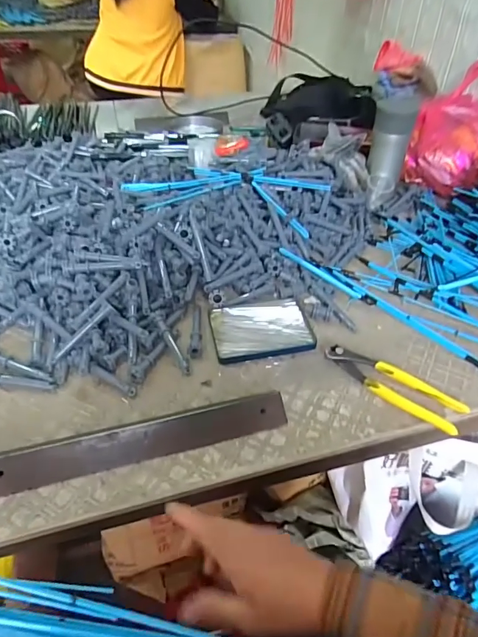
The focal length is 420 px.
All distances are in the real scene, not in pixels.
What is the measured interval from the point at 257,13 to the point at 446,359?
84.80 inches

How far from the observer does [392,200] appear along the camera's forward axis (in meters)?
0.817

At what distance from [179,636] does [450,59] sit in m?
1.077

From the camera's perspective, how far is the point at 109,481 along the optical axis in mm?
408

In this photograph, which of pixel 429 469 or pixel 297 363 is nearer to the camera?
pixel 297 363

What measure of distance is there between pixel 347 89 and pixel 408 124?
1.362ft

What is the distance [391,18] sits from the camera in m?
1.032

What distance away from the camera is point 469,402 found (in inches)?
18.49

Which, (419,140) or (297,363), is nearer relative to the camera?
(297,363)

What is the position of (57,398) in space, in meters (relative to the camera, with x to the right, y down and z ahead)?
(-0.205, 0.091, 0.484)

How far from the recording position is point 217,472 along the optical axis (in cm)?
41.2

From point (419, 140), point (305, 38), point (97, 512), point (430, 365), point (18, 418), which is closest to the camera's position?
point (97, 512)

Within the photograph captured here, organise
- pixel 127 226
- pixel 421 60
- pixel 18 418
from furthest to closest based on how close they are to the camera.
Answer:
pixel 421 60
pixel 127 226
pixel 18 418

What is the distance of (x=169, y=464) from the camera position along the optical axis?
0.421m

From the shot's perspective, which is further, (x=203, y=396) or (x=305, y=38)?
(x=305, y=38)

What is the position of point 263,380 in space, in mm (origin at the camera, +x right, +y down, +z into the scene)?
(29, 73, 496)

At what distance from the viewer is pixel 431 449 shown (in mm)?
733

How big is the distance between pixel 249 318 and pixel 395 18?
0.918 metres

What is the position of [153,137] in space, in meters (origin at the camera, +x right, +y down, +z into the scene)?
(-0.194, -0.413, 0.985)

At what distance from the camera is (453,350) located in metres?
0.526

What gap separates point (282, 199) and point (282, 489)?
0.643 m

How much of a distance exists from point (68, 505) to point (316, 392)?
10.93 inches

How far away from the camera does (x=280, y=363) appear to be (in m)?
0.516
